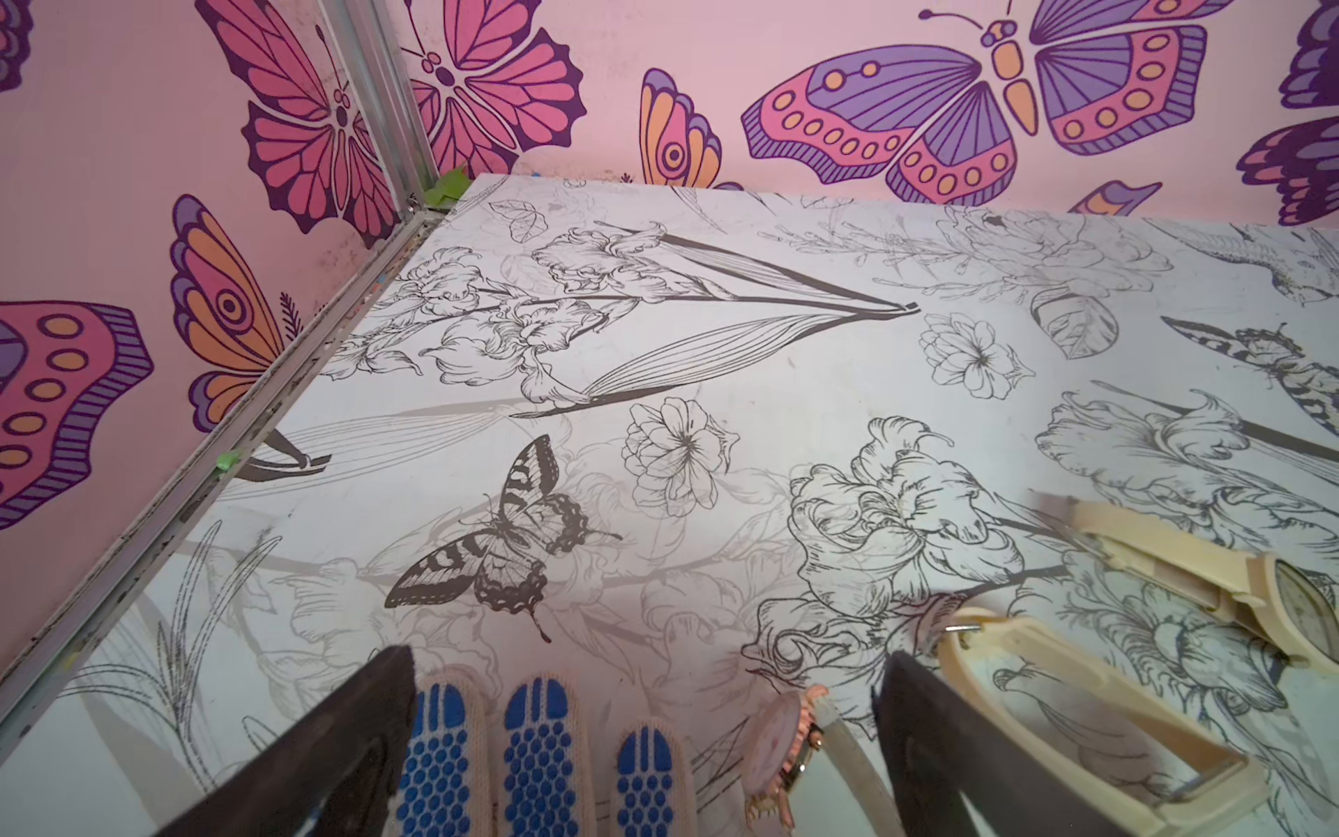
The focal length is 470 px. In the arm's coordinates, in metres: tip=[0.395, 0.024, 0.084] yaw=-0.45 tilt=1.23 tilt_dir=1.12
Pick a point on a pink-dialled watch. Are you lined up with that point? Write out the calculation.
Pink-dialled watch: at (783, 739)
Going straight down, the gripper lands at: (649, 747)
Offset right in the picture ≈ 0.039 m
Offset up in the picture ≈ 0.000 m
Picture right, in the arm's axes = (cos(yaw), sin(yaw)) = (cos(-0.45), sin(-0.45)) = (0.900, -0.435)
Picture up, in the arm's axes = (-sin(yaw), cos(yaw)) = (0.435, 0.900)
Move = offset right * picture right + offset up * picture up = 0.039 * (0.900, -0.435) + 0.000 * (0.435, 0.900) = (0.035, -0.017) m
New position = tip + move = (0.395, 0.024) + (0.035, -0.017) = (0.430, 0.007) m
Length of the move = sqrt(0.035^2 + (-0.017)^2) = 0.039 m
Lined up (within 0.02 m)? 0.039 >= 0.02, so no
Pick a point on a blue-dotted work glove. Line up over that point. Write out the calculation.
Blue-dotted work glove: at (540, 755)
Going straight down, the gripper lands at: (649, 747)
Offset right in the picture ≈ -0.034 m
Offset up in the picture ≈ -0.002 m
Picture right, in the arm's axes = (cos(yaw), sin(yaw)) = (cos(-0.45), sin(-0.45)) = (0.900, -0.435)
Picture up, in the arm's axes = (-sin(yaw), cos(yaw)) = (0.435, 0.900)
Move = offset right * picture right + offset up * picture up = -0.034 * (0.900, -0.435) + (-0.002) * (0.435, 0.900) = (-0.031, 0.013) m
New position = tip + move = (0.395, 0.024) + (-0.031, 0.013) = (0.364, 0.037) m
Length of the move = sqrt((-0.031)^2 + 0.013^2) = 0.034 m
Lined up before moving (within 0.02 m)? 0.034 >= 0.02, so no
